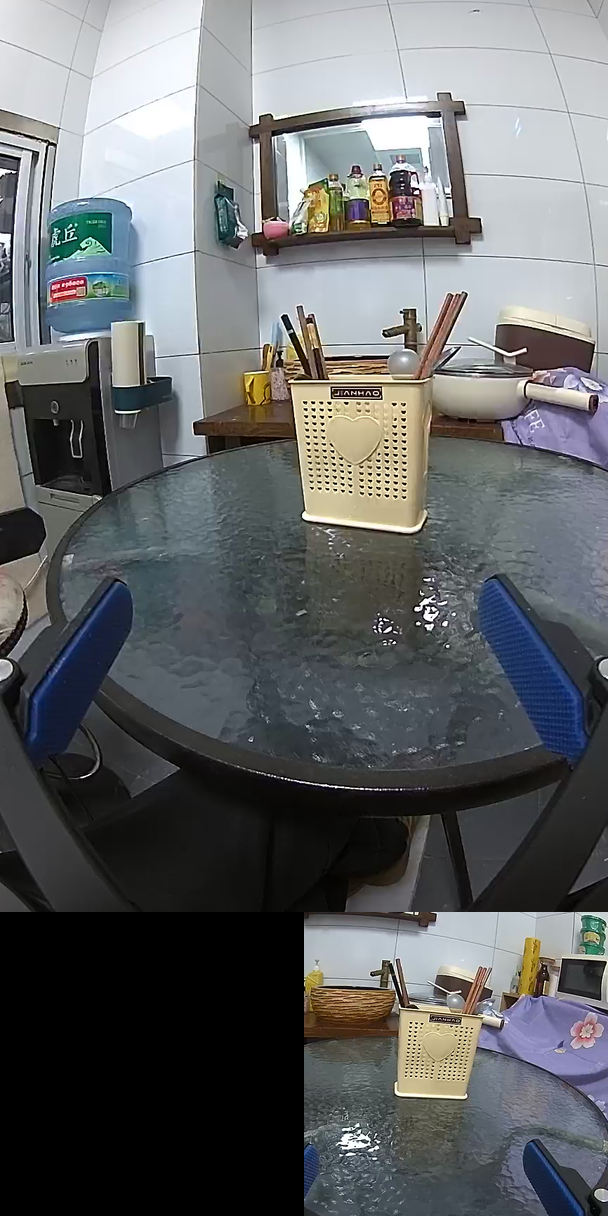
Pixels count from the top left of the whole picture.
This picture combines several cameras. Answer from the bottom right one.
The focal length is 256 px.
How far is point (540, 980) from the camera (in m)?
1.199
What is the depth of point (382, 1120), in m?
0.377
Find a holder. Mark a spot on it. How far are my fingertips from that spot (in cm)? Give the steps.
Where the fingertips would meet: at (421, 1136), depth ~ 13.1 cm
Holder: at (437, 1056), depth ~ 43.3 cm
Ahead = object depth - fingertip depth = 43.3 - 13.1 = 30.2 cm
Right of the fingertips ~ 2.8 cm
Down from the fingertips ~ -5.7 cm
Straight-line distance = sqrt(ahead**2 + right**2 + down**2) = sqrt(30.2**2 + 2.8**2 + (-5.7)**2) = 30.9 cm
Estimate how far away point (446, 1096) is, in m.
0.464
